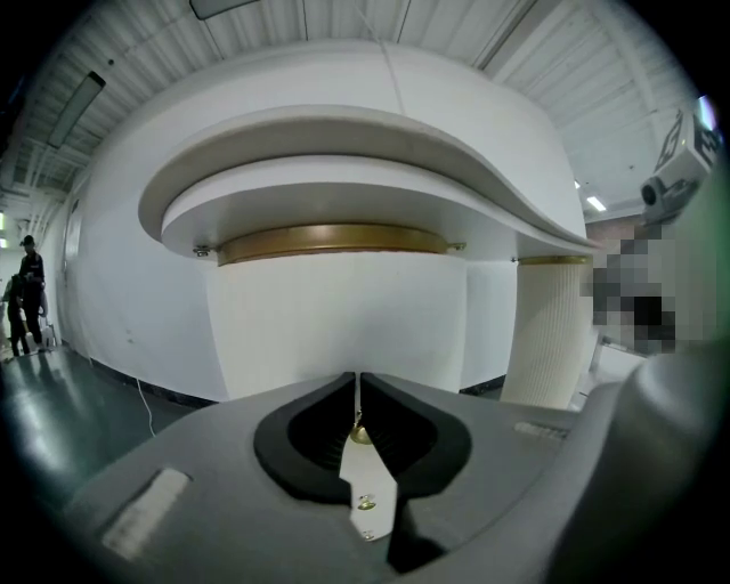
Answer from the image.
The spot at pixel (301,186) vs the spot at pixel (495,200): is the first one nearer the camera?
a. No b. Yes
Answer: b
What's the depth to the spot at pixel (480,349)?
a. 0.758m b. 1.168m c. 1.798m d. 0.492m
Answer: a
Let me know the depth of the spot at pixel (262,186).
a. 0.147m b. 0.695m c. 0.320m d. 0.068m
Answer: d
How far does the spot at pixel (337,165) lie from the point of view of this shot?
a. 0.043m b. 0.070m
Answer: b
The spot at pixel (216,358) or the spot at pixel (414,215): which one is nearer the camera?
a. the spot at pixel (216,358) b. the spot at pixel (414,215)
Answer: b
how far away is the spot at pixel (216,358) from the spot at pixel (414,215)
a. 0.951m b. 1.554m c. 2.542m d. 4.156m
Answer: a
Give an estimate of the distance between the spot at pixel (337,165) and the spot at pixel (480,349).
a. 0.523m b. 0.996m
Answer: b
